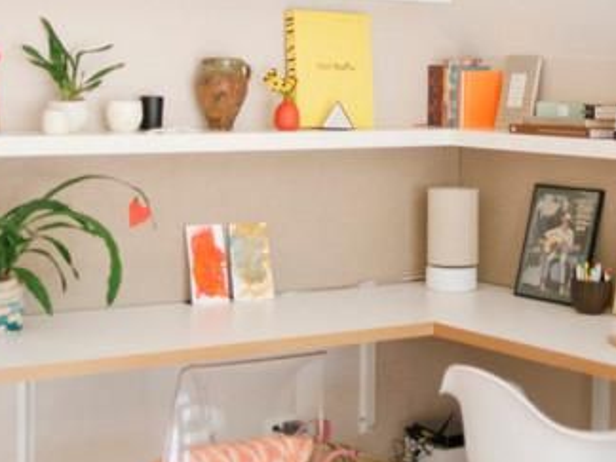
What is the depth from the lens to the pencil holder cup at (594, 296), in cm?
396.5
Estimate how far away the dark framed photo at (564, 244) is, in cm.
427.3
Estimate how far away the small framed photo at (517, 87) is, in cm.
429.7
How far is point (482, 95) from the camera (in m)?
4.414
